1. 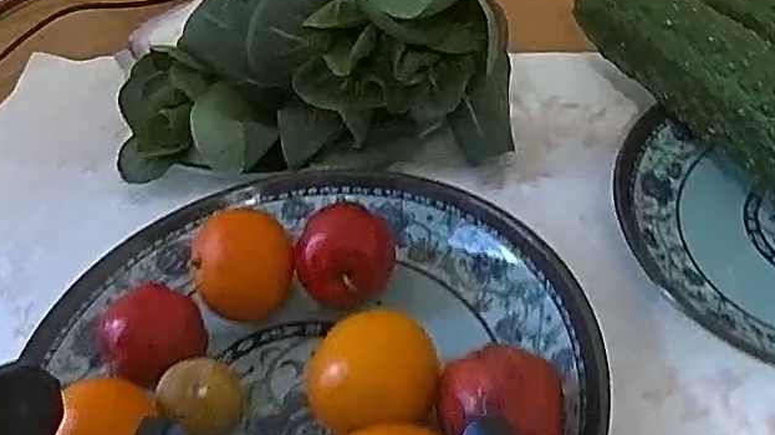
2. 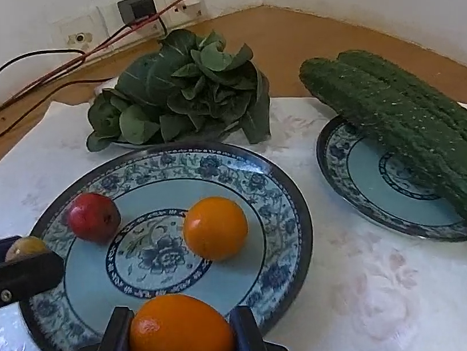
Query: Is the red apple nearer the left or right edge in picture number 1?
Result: Right
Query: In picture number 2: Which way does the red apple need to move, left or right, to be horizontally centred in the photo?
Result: Right
